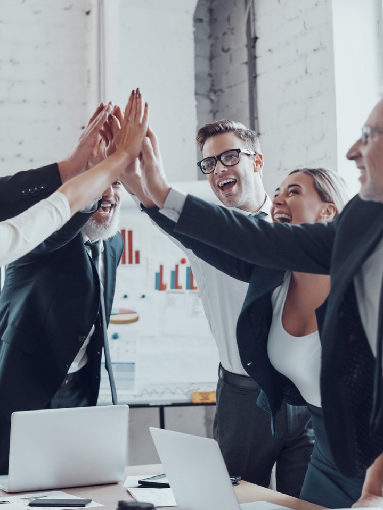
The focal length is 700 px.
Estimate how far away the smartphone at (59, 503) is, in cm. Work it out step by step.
Edges: (29, 502), (90, 503)
Physical span across the view ≈ 15.2 cm
Span in pixels = √((90 - 29)² + (503 - 502)²) = 61 px
Depth = focal length × physical span / span in pixels = 700 × 15.2 / 61 = 174.4 cm
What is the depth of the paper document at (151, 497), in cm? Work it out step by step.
Edges: (131, 496), (174, 498)
Physical span across the view ≈ 11.2 cm
Span in pixels = √((174 - 131)² + (498 - 496)²) = 43 px
Depth = focal length × physical span / span in pixels = 700 × 11.2 / 43 = 182.3 cm
